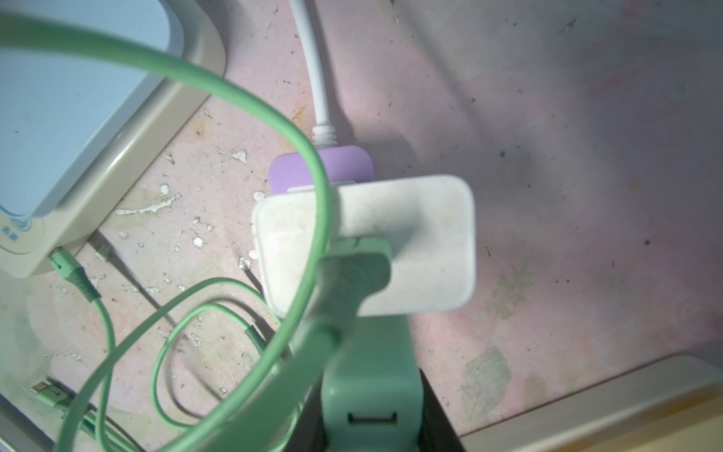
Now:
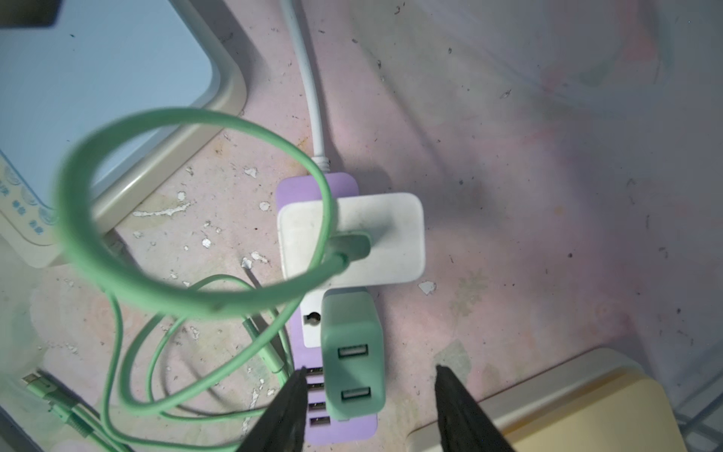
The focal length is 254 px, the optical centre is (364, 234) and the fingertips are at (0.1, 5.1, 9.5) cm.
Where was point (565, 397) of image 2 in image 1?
[632, 418]
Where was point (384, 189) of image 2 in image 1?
[404, 169]
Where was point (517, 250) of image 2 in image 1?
[575, 238]
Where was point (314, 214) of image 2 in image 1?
[305, 212]
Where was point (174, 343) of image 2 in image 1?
[177, 350]
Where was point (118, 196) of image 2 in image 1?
[88, 195]
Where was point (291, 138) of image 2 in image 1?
[284, 110]
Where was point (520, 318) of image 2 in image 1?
[575, 320]
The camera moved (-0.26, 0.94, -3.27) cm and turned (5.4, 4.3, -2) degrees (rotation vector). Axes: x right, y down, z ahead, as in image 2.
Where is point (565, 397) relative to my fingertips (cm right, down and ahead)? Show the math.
Match in image 1: (632, 418)
Lens distortion: small
Corrected for the turn = (632, 418) rotated by (-5.4, -4.3, 2) degrees = (606, 451)
Shift in y = 451 - 397 = 54 px
Pixels from centre = 451 - 234 = 217 px
Depth = (focal length * move down - pixels from centre * move ahead) / shift = (254 * 0.94 - 217 * (-3.27)) / 54 = (238.76 - (-709.59)) / 54 = 948.35 / 54 = 17.6 cm
Right of the camera: about 13.9 cm
Down from the camera: about 10.5 cm
Offset = (right, down, depth) - fingertips = (13.9, 10.5, 17.6) - (0.1, 5.1, 9.5) = (13.8, 5.4, 8.1) cm
If I closed now, would that point be between the fingertips? no
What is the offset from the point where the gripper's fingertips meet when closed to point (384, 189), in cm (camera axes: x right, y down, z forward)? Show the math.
Match in image 1: (404, 169)
Lens distortion: small
Corrected for the turn = (404, 169) rotated by (-5.4, -4.3, 2) degrees = (386, 196)
Shift in y = 196 - 189 = 7 px, too small to triangulate
Depth by eye: about 18.1 cm
Right of the camera: about 1.4 cm
Down from the camera: about -2.9 cm
Offset = (right, down, depth) - fingertips = (1.4, -2.9, 18.1) - (0.1, 5.1, 9.5) = (1.3, -8.0, 8.6) cm
If I closed now, would that point be between the fingertips? no
